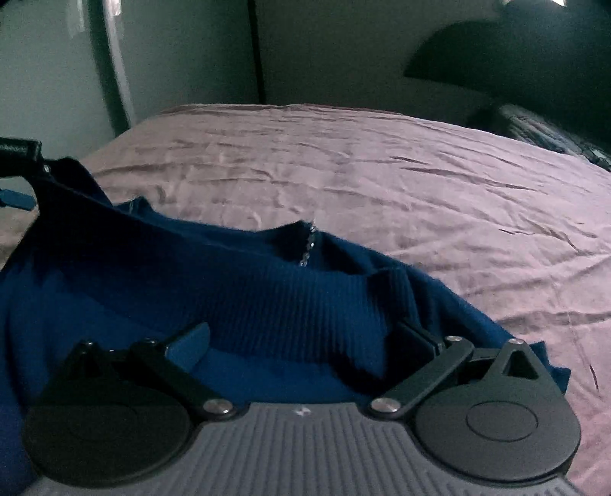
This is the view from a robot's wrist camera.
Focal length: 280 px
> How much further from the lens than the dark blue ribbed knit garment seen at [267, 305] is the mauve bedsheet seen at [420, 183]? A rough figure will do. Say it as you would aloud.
twelve centimetres
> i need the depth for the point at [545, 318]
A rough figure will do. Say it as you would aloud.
fourteen centimetres
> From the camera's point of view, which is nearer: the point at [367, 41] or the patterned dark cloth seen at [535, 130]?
the patterned dark cloth seen at [535, 130]
